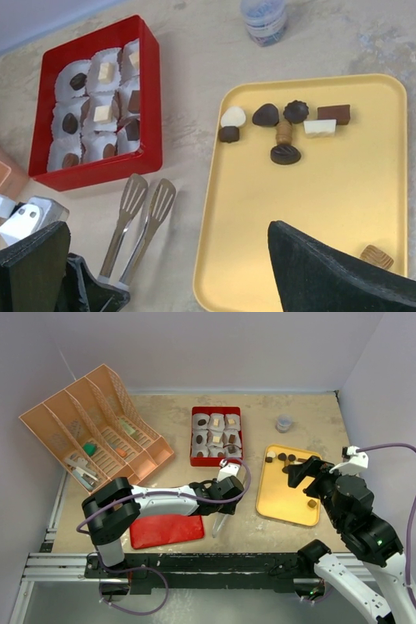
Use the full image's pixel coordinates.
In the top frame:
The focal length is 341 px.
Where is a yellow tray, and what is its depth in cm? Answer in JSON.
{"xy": [318, 203], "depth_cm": 39.3}
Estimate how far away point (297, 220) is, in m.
0.40
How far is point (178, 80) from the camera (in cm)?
53.7
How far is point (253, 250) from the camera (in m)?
0.41
